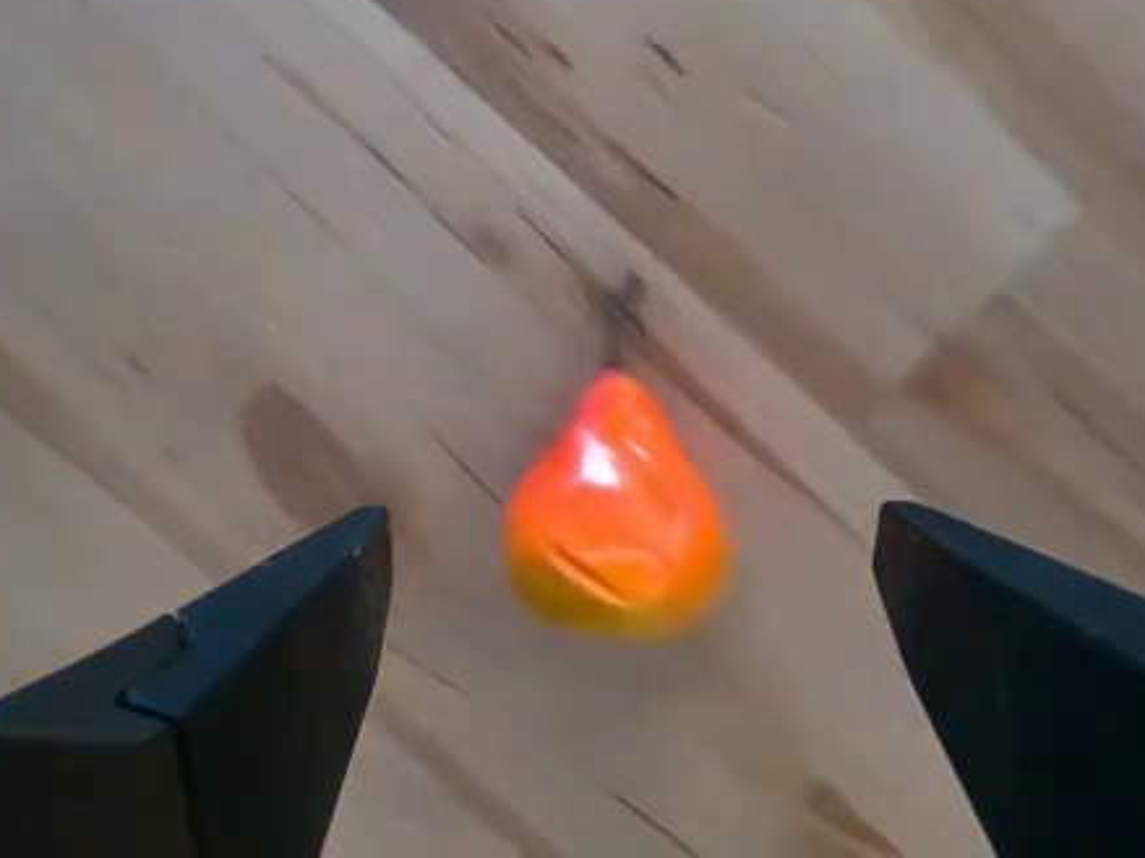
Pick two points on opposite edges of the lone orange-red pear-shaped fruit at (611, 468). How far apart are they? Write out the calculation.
Actual size ≈ 2.5 cm
Opposite edges: (508, 505), (682, 444)
Apparent size = √((682 - 508)² + (505 - 444)²) = 184 px
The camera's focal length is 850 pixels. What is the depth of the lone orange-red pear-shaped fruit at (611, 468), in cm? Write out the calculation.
Distance from the camera = focal length · actual size / apparent size = 850 · 2.5 / 184 = 11.5 cm
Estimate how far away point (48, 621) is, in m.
0.161
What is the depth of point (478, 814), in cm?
15.1
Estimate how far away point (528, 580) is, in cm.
11.1
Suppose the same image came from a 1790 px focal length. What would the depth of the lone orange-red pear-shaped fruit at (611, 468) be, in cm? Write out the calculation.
Distance from the camera = focal length · actual size / apparent size = 1790 · 2.5 / 184 = 24.3 cm
